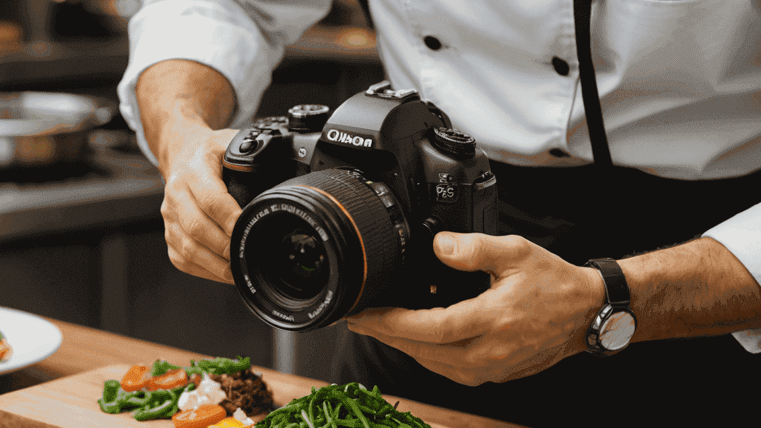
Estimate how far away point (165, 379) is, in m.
1.308
